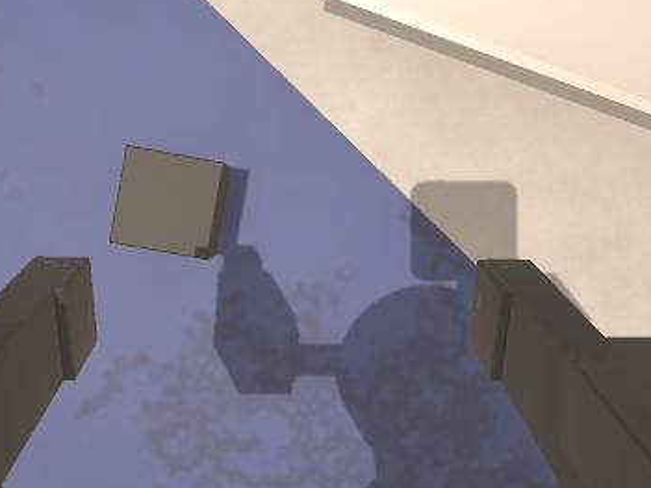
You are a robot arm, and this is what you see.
I need to know if the block near x=169, y=203 is closer than 0.48 m to the camera. Return a boolean. Answer: true
Estimate depth: the surface at x=501, y=104. Give it in m. No need to be exact. Answer: 0.28 m
Looking at this photo, what's the depth of the surface at x=95, y=251 (m)? No need to be exact. Answer: 0.28 m
depth of the surface at x=273, y=448
Give it in m. No need to be exact. Answer: 0.28 m
Estimate how far the block near x=169, y=203 lies from the surface at x=95, y=251 in the physical scene. Give it in m. No need to be exact. Answer: 0.06 m
Please tell me the depth of the surface at x=251, y=301 as seen from the camera. Give it in m. No need to be exact. Answer: 0.28 m
